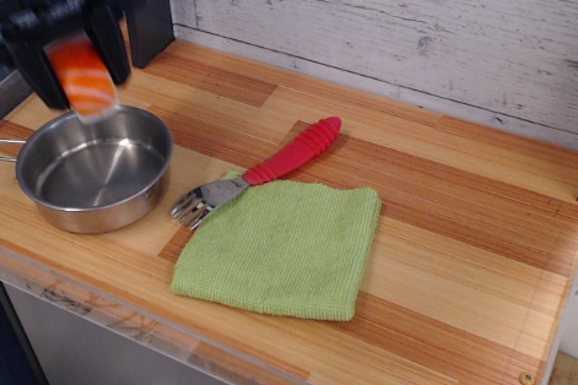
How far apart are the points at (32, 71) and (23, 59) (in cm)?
0.8
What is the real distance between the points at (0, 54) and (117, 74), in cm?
6.4
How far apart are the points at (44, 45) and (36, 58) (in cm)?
1.2
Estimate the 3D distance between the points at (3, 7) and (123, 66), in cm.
7.1
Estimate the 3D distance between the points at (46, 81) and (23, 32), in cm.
3.0
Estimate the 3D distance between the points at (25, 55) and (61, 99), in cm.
3.4
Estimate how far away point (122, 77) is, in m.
0.44
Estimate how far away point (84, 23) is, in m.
0.42
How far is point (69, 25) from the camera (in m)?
0.42
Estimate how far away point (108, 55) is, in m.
0.43
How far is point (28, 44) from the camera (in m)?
0.40
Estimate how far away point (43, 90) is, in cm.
42.1
